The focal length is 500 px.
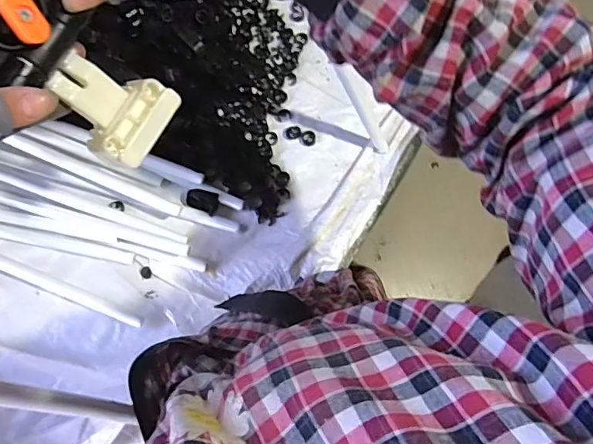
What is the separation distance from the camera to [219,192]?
0.66 metres

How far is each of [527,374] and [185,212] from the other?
49.7 cm

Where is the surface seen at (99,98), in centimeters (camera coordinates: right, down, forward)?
(-13.0, -8.2, 31.9)

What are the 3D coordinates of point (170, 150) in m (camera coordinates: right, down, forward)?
(-0.168, -0.095, 0.648)

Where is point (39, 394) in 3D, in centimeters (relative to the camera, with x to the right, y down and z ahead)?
(-18.2, 12.2, 35.1)

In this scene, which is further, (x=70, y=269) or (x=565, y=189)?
(x=70, y=269)

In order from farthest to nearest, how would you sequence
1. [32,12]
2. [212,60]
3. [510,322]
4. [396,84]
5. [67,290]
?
[212,60]
[67,290]
[396,84]
[32,12]
[510,322]

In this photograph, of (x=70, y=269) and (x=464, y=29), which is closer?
(x=464, y=29)

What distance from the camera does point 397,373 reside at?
0.22 meters

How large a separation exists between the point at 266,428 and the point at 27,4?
0.24 meters

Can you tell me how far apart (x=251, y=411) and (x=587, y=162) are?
0.664ft

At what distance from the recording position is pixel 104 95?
0.32m

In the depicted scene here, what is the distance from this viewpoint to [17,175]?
610 mm

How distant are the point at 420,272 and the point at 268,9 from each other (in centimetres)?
89.0

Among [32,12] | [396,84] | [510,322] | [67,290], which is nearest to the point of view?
[510,322]

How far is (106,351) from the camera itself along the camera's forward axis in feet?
2.02

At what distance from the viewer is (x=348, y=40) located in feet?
0.92

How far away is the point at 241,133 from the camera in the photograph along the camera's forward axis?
0.68 metres

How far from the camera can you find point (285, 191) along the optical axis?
670mm

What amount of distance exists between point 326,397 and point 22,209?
0.54 metres

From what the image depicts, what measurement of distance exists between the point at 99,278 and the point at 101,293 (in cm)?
1.9

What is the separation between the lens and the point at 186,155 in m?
0.65

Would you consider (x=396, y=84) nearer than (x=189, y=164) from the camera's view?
Yes
